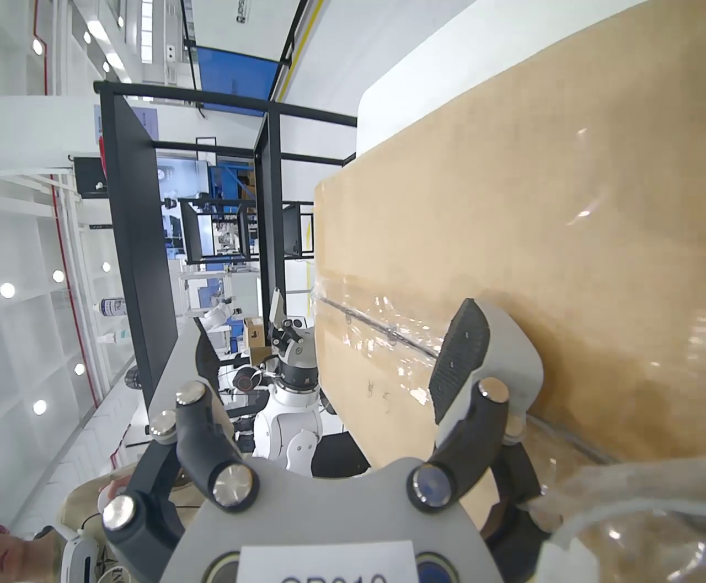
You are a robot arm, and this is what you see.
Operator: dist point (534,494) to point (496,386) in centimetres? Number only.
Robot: 2.8
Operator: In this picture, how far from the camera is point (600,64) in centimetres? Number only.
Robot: 6.5
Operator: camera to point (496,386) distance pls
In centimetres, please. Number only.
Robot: 7.3
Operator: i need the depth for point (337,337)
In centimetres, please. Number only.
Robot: 27.1
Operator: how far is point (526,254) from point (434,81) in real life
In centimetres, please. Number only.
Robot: 35.0
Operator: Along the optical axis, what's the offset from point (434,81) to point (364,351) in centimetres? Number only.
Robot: -10.5
